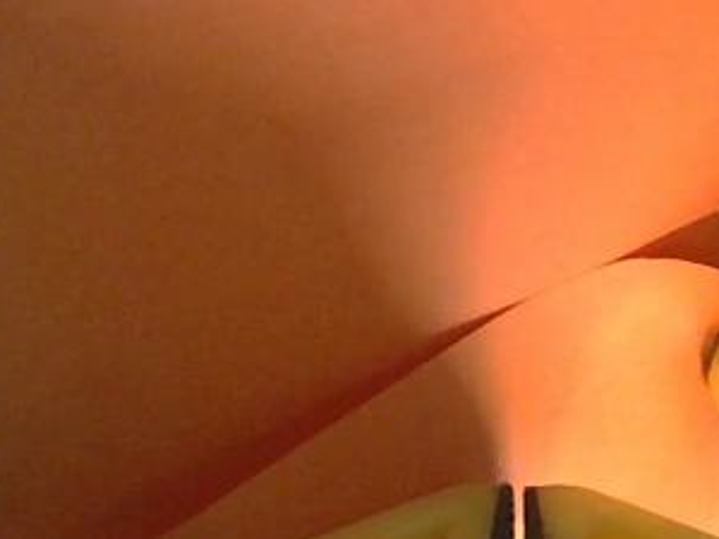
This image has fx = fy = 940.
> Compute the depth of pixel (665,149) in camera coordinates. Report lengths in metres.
0.093 m.
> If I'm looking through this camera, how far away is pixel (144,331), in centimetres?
7.1 cm.
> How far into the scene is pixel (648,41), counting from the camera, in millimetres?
85 mm.
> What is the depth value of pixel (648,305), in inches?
4.0 in.
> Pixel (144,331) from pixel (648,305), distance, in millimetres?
57 mm.
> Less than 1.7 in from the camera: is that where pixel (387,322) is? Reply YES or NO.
NO.
